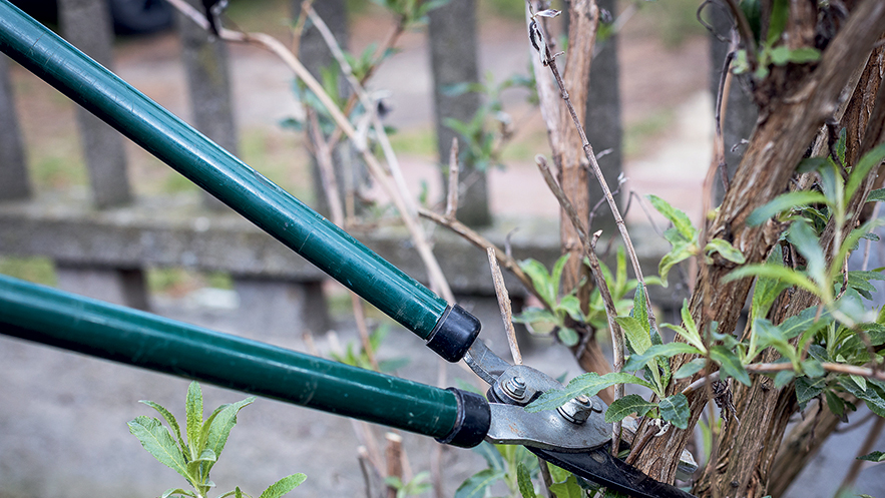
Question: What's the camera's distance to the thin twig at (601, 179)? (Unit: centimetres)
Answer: 66cm.

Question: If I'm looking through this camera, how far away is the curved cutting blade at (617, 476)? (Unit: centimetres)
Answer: Approximately 67cm.

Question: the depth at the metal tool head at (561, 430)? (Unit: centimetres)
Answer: The depth is 68cm.

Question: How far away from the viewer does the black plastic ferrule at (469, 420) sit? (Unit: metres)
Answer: Roughly 0.63m.

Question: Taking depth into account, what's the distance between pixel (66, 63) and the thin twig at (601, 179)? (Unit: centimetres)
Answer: I'd say 36cm.

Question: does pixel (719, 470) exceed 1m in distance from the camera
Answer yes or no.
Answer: No

